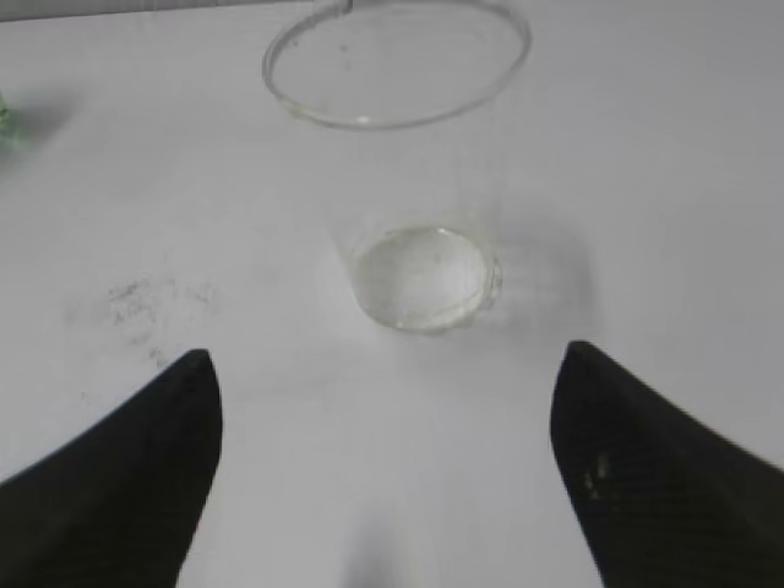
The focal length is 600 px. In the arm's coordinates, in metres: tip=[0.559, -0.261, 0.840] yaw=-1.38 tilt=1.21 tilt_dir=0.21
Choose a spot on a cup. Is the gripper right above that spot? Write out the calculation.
Cup: at (412, 184)
Going straight down, the gripper lands at: (400, 528)
Gap right in the image ≈ 0.008 m
Gap up in the image ≈ 0.065 m
Image right, in the arm's axes = (cos(yaw), sin(yaw)) = (cos(-1.38), sin(-1.38)) = (0.190, -0.982)
Image up, in the arm's axes = (-sin(yaw), cos(yaw)) = (0.982, 0.190)
Move = gap right · image right + gap up · image up = 0.008 · (0.190, -0.982) + 0.065 · (0.982, 0.190) = (0.065, 0.004) m
Goal = tip + move = (0.559, -0.261) + (0.065, 0.004) = (0.624, -0.257) m
Length of the move = √(0.065² + 0.004²) = 0.065 m
Lined up (within 0.02 m)? 0.065 ≥ 0.02, so no
